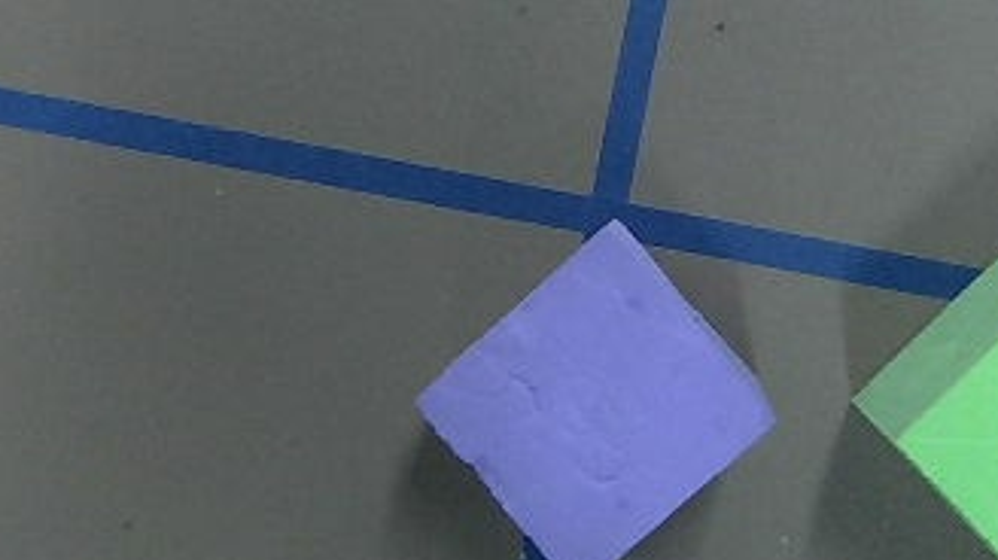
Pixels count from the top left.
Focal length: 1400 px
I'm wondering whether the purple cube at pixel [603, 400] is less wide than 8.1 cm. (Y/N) Y
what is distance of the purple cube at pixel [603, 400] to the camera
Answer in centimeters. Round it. 32
